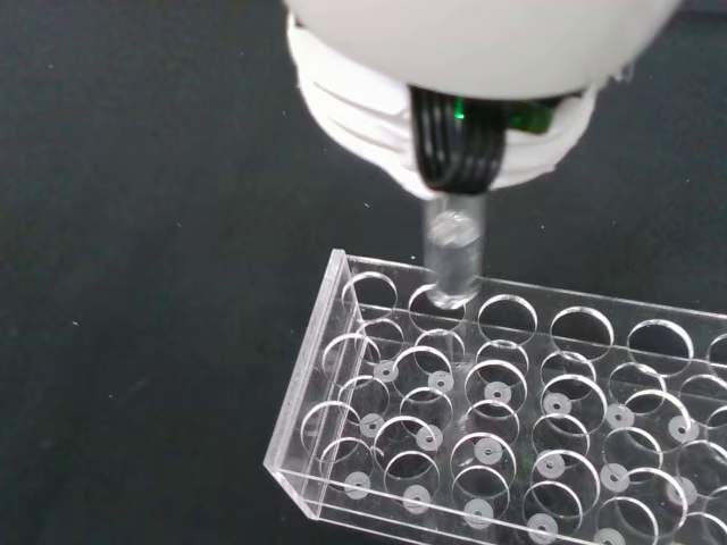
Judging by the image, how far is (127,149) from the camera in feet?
1.27

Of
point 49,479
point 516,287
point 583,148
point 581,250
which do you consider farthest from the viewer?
point 583,148

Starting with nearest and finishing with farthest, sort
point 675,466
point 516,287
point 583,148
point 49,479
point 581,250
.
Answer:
1. point 516,287
2. point 675,466
3. point 49,479
4. point 581,250
5. point 583,148

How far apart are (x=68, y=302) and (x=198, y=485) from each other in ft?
0.38

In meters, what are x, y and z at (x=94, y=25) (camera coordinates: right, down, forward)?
(-0.172, -0.158, 0.444)

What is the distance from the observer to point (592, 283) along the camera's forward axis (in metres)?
0.31

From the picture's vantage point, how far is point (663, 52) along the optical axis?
0.38m

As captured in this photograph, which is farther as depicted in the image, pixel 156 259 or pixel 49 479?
pixel 156 259

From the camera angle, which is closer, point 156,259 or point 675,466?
point 675,466

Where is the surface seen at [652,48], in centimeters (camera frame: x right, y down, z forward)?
(15.7, -12.4, 38.5)

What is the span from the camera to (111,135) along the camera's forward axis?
393mm

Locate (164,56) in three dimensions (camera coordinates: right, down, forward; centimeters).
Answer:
(-12.3, -13.2, 42.3)

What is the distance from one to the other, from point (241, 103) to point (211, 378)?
0.17m

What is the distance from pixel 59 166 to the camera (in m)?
0.39

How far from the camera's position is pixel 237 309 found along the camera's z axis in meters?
0.33

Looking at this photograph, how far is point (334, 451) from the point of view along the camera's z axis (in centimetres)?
27.1

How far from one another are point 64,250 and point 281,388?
0.14m

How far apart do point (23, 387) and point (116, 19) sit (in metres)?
0.25

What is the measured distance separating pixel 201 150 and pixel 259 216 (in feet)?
0.19

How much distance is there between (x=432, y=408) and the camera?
0.28 m

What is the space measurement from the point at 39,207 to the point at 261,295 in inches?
5.45

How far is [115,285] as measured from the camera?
34.1 centimetres
